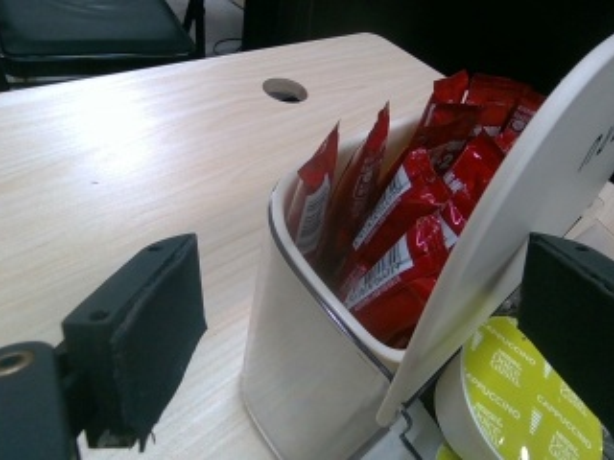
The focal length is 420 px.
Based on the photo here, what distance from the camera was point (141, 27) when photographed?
36.30 inches

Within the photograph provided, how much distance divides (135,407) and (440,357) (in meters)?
0.06

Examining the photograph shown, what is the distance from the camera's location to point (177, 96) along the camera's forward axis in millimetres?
391

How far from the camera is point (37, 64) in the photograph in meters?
0.82

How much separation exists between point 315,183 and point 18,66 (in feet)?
3.08

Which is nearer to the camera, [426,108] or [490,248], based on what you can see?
[490,248]

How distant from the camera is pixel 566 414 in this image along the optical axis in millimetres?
130

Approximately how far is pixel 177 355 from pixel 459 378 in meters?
0.09

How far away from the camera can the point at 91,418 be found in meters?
0.07

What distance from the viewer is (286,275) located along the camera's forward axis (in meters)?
0.12

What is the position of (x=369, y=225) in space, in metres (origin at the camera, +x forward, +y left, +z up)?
(0.147, -0.022, 0.002)

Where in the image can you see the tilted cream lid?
[555, 181]

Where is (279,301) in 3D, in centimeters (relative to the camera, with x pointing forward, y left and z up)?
(13.7, 0.9, -2.4)

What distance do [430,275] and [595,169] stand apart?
5.0 cm

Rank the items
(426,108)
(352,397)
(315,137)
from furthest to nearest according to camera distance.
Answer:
(315,137), (426,108), (352,397)

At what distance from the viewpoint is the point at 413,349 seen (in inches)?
3.21

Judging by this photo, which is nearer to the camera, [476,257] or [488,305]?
[476,257]

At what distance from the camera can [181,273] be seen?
0.08m
